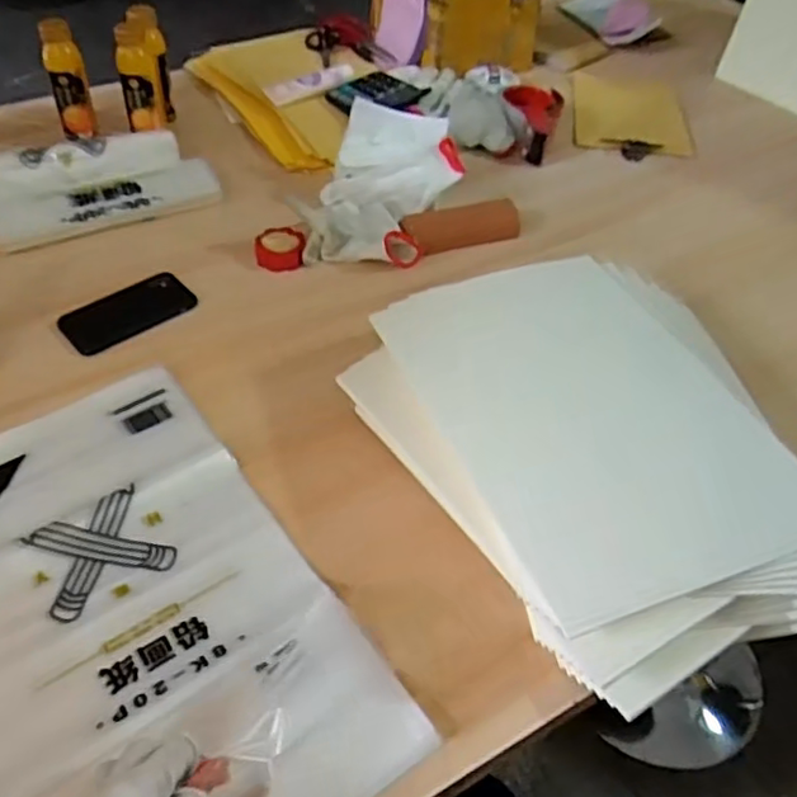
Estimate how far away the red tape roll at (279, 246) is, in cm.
94.7
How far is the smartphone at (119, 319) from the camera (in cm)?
87.0
